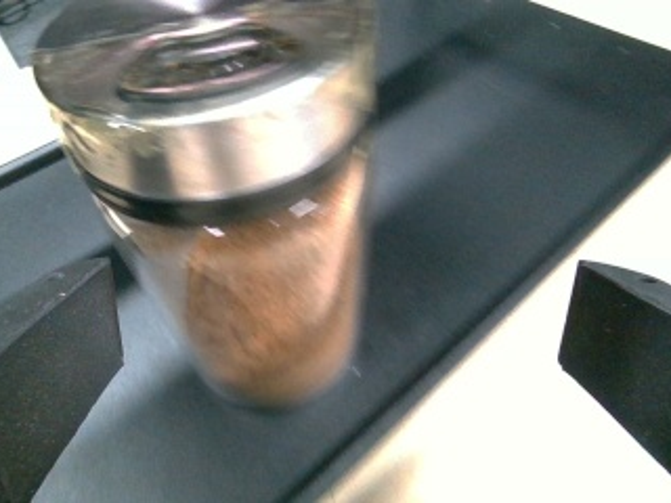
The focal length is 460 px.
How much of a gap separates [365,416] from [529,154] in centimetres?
18.6

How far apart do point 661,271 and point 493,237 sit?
0.257ft

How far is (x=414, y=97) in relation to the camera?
0.31 meters

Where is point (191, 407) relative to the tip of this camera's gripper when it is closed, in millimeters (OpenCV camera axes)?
(-61, 58, 73)

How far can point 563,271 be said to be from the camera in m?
0.23

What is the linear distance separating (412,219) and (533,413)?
4.30 inches

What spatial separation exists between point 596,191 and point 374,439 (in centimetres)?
18.7

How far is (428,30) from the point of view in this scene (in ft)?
1.17

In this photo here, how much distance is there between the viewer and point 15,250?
0.760ft

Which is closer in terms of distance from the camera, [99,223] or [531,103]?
[99,223]

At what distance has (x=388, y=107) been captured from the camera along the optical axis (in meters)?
0.30

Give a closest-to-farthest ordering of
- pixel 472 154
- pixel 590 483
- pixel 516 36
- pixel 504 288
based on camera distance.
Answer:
pixel 590 483 < pixel 504 288 < pixel 472 154 < pixel 516 36

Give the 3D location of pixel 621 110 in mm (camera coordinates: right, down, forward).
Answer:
(181, -90, 303)

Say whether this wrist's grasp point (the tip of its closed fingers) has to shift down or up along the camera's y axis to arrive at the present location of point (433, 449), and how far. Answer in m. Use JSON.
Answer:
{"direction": "down", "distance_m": 0.069}

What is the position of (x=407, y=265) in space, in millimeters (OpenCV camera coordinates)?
(36, 7, 231)

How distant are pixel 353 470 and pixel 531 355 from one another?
0.299 feet

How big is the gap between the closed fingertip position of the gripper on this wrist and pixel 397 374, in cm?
9.8

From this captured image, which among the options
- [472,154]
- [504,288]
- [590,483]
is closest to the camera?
[590,483]

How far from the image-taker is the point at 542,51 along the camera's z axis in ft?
1.11

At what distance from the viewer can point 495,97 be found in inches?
12.13

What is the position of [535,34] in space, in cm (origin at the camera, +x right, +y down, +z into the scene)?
(14.8, -16.2, 35.1)

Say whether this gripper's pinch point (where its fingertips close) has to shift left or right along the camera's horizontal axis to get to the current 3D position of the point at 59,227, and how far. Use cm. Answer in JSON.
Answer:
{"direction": "left", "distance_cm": 15.4}

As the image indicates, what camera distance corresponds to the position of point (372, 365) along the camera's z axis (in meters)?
0.20

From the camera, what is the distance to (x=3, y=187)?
0.26 meters

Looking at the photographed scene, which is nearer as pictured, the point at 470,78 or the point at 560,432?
the point at 560,432

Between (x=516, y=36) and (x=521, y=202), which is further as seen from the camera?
(x=516, y=36)

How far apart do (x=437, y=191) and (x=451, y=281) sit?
0.192 feet
